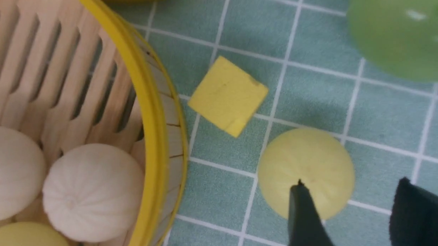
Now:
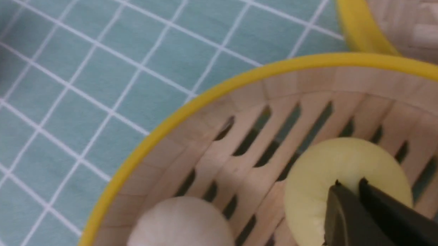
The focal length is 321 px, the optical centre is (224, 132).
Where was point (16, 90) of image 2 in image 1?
out of view
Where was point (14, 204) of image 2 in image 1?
out of view
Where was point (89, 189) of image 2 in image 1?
out of view
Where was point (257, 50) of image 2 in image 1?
out of view
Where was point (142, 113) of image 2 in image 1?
out of view
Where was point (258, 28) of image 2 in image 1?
out of view
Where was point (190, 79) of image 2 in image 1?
out of view
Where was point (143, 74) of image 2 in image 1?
out of view
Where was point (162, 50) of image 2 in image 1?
out of view
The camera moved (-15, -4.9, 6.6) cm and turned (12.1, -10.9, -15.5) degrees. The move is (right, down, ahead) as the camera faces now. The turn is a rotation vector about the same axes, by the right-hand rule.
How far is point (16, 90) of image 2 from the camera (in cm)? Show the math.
Same point in image 1: out of view, so can't triangulate
Estimated depth ≈ 26.0 cm
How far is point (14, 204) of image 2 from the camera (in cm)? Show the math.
Same point in image 1: out of view, so can't triangulate
Estimated depth ≈ 23.3 cm
